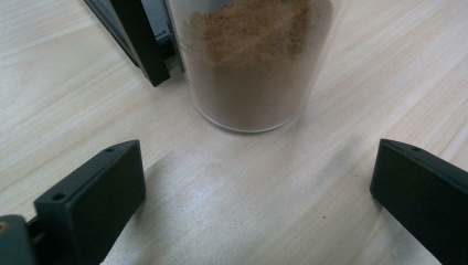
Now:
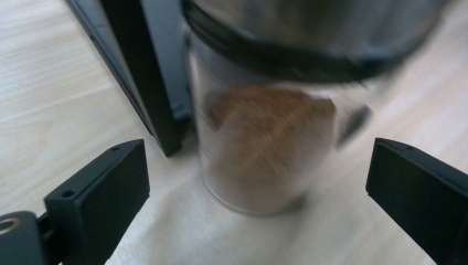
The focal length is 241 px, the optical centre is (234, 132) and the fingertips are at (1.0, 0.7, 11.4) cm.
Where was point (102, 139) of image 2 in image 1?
[86, 74]
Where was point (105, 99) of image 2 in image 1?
[86, 37]
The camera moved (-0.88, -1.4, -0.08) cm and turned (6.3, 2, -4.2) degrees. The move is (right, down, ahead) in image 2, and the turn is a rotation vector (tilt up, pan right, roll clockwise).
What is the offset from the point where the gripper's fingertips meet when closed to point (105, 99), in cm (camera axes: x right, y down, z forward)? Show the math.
In image 1: (86, 37)
Lens distortion: too large to triangulate
Estimated depth ≈ 17.2 cm
Right of the camera = (x - centre x) · depth / focal length = (105 - 234) · 17.2 / 241 = -9.2 cm
Down from the camera = (y - centre y) · depth / focal length = (99 - 132) · 17.2 / 241 = -2.4 cm
Offset = (right, down, depth) - fingertips = (-9.2, -2.4, 17.2) - (1.0, 0.7, 11.4) = (-10.2, -3.1, 5.8) cm
Between the fingers? no
